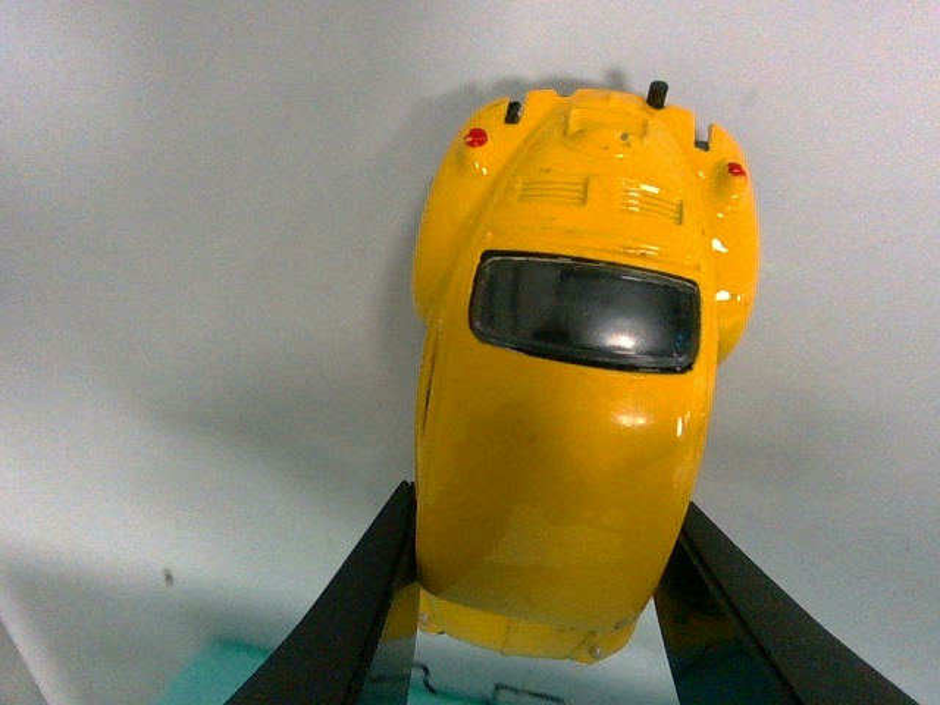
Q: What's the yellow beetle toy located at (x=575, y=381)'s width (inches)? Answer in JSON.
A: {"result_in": 1.4}
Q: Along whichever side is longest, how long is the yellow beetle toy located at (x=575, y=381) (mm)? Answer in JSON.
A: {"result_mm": 83}
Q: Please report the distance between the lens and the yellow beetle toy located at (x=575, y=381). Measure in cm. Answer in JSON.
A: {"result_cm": 6.7}
